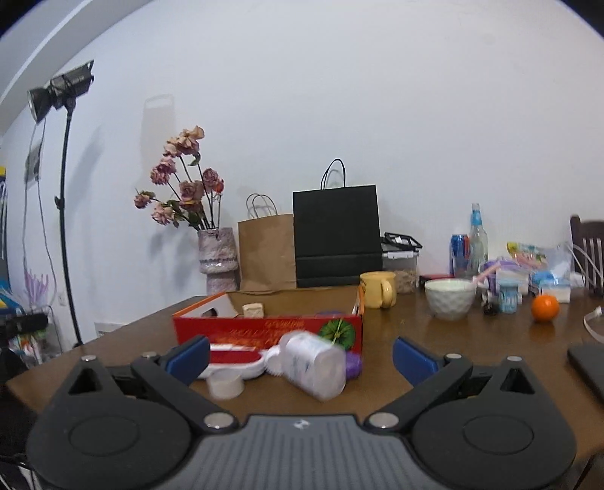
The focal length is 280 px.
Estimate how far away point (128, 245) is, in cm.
111.2
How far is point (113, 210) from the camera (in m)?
1.11
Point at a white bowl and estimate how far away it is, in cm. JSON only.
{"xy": [449, 296], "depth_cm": 51.1}
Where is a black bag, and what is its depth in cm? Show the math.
Location: (336, 223)
Opposite edges: (293, 224), (378, 219)
Span in the image = √((378 − 293)² + (224 − 219)²) = 85 px
Physical span ≈ 25.1 cm
Depth = focal length × physical span / span in the image = 280 × 25.1 / 85 = 82.7 cm
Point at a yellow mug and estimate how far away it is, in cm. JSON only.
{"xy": [378, 286], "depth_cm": 67.3}
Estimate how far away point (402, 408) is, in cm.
6.1
